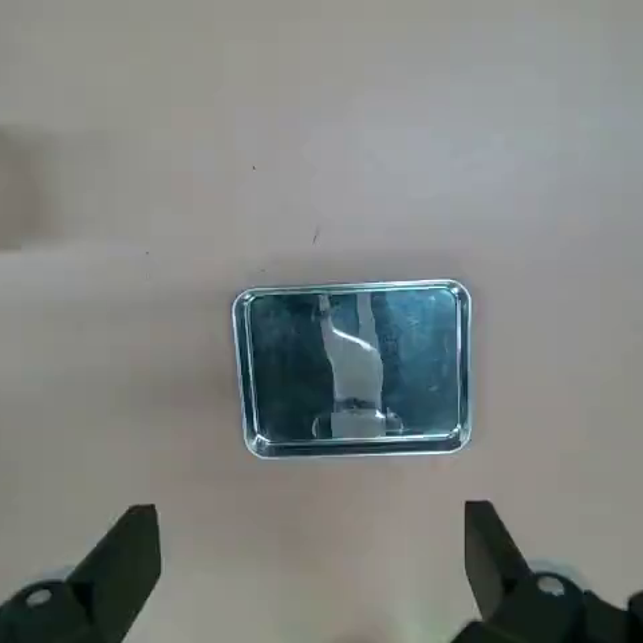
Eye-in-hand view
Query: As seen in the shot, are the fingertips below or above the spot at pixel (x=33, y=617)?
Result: above
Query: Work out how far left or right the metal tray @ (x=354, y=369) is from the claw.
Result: right by 0.018 m
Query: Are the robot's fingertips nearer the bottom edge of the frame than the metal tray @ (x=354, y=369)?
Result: yes
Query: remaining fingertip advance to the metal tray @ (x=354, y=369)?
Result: 0.444 m
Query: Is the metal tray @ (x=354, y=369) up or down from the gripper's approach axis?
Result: down
